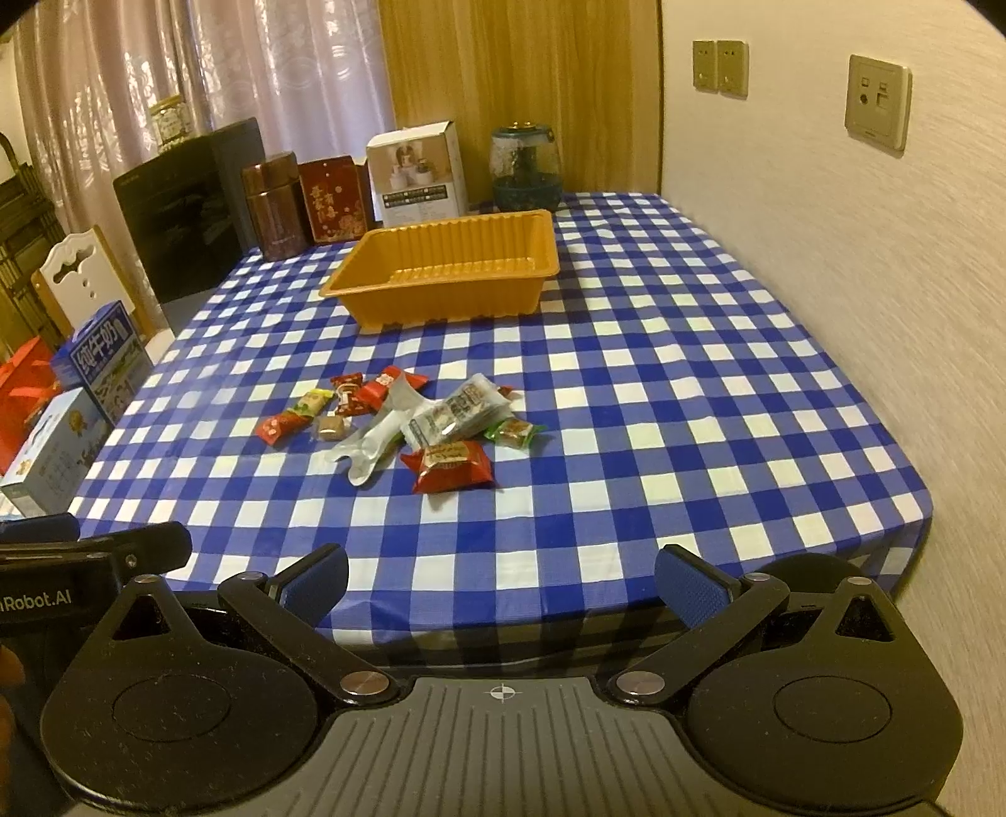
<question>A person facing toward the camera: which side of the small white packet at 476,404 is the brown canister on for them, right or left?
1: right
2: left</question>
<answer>1</answer>
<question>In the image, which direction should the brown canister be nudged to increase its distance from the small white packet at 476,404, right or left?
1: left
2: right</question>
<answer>1</answer>
